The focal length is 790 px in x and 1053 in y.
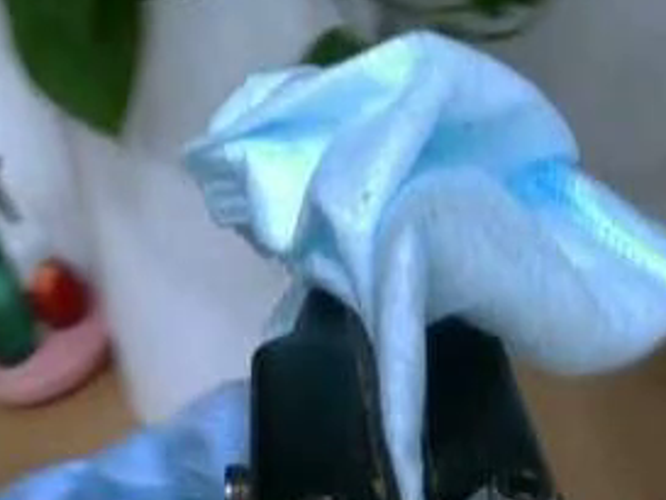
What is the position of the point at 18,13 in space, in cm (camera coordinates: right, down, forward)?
(-23.9, -13.4, 58.9)

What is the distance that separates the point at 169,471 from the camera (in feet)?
0.84

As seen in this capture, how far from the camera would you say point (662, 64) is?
889 mm

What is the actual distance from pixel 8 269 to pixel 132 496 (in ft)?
2.71

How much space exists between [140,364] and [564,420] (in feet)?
1.51

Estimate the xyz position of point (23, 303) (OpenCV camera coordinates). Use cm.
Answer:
(-41.0, 5.3, 101.6)

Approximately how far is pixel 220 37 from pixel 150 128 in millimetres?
89

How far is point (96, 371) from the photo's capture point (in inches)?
39.21

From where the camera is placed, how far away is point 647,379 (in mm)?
892

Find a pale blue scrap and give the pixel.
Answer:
(442, 201)

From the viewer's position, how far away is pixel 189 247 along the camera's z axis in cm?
74.4

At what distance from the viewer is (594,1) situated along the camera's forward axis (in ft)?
3.04

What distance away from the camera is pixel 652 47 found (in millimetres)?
892

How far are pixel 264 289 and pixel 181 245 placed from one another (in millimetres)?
85

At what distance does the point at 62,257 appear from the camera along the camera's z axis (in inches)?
41.50
